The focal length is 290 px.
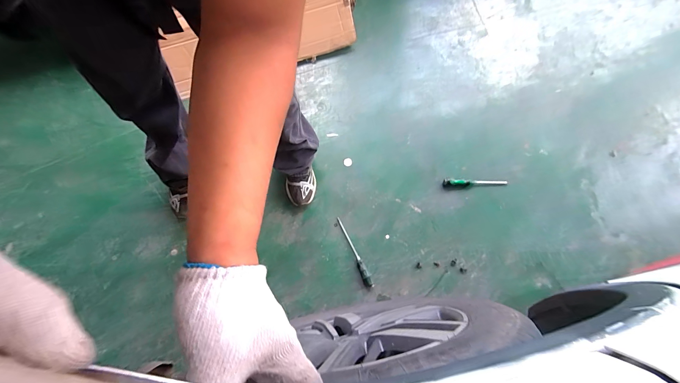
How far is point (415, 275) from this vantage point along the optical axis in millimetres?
1056

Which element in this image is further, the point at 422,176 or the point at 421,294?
the point at 422,176

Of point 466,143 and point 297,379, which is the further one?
point 466,143

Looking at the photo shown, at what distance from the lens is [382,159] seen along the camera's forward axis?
118.5cm

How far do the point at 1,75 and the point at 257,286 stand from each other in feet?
5.40

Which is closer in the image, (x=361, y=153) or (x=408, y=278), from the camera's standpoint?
(x=408, y=278)

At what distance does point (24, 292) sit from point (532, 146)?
56.87 inches

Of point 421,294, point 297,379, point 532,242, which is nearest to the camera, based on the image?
point 297,379

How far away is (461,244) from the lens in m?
1.10

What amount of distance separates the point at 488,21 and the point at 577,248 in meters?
1.07

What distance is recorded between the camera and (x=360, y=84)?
1.26 metres

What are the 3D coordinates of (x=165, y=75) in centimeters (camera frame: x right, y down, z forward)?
(-43.4, -29.0, 72.7)

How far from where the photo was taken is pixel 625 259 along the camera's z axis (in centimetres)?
113.4

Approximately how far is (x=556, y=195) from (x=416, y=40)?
2.924ft

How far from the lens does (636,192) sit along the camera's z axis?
46.48 inches

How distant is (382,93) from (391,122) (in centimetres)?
14.0

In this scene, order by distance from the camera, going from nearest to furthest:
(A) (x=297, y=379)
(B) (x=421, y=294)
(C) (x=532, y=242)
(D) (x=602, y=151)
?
(A) (x=297, y=379) → (B) (x=421, y=294) → (C) (x=532, y=242) → (D) (x=602, y=151)

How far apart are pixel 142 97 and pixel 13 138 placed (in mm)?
896

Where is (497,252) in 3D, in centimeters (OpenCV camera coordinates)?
(58.9, 22.7, 109.2)

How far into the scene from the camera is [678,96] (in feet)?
4.33

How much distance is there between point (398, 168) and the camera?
117.6 centimetres

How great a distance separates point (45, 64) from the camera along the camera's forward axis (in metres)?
1.15

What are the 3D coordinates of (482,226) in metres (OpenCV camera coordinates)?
(0.547, 0.133, 1.124)
